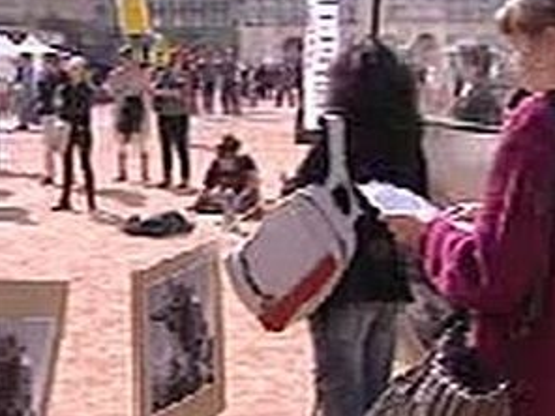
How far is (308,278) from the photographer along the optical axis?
4.77m

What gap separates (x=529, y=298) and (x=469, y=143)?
4.65 meters

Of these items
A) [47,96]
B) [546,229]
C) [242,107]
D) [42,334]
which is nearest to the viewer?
[546,229]

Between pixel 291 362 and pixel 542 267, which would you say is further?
pixel 291 362

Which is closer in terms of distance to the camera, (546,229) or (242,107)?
(546,229)

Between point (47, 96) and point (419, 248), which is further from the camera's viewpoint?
point (47, 96)

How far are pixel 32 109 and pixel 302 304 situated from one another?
104 feet

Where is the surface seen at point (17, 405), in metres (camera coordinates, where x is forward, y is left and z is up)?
(4.83, 0.74, -0.56)

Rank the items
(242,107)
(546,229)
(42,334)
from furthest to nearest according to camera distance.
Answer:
(242,107), (42,334), (546,229)

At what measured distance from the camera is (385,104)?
4.95 meters

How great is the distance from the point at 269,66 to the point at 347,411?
53.7m

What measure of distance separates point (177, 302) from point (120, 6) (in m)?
29.6

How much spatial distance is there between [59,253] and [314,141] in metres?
8.72

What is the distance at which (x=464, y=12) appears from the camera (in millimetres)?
7601

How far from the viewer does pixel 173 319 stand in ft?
17.7

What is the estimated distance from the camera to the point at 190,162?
69.8 ft

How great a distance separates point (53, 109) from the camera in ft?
66.7

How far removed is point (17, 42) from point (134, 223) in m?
37.3

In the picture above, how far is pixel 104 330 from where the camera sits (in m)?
10.0

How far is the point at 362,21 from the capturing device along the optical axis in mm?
7895

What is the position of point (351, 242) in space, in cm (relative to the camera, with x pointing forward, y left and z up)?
(480, -21, -10)

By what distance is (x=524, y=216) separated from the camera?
9.96 feet

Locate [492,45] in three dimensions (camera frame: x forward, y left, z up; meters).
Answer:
(6.60, -0.82, 0.62)
